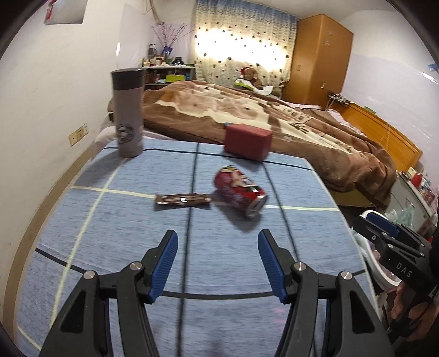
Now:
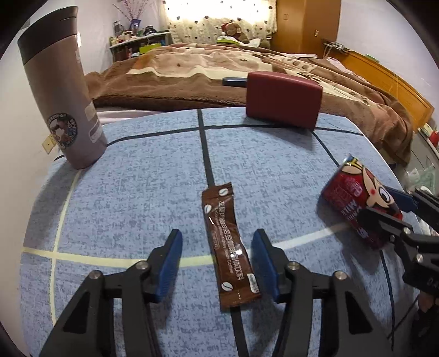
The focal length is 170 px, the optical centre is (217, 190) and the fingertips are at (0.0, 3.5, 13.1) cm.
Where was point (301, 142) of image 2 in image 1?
[249, 168]
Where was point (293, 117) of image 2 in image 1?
[248, 154]
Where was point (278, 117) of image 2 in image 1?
[240, 153]
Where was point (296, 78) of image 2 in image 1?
[257, 130]
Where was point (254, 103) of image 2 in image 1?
[228, 144]
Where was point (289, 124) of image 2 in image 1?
[247, 157]
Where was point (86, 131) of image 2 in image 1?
[136, 139]
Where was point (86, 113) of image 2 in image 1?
[139, 129]
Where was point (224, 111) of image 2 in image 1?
[213, 145]
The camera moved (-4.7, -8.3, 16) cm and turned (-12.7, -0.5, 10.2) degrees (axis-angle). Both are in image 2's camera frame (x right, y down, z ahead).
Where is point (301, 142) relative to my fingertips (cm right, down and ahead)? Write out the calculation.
In image 1: (249, 168)
Lens distortion: too large to triangulate
Depth by eye ≈ 19.5 cm
Right of the camera ≈ 11.0 cm
Down from the camera ≈ -6.2 cm
From the fingertips = (right, down, depth) - fingertips = (11.0, -6.2, 19.5) - (0.0, 3.5, 13.1) = (11.0, -9.7, 6.4) cm
Between the fingers? no
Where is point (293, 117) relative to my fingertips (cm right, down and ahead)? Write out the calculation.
In image 1: (248, 154)
Lens distortion: too large to triangulate
Depth by eye ≈ 19.4 cm
Right of the camera ≈ 10.1 cm
Down from the camera ≈ -9.7 cm
From the fingertips = (right, down, depth) - fingertips = (10.1, -9.7, 19.4) - (0.0, 3.5, 13.1) = (10.1, -13.2, 6.3) cm
Between the fingers? no
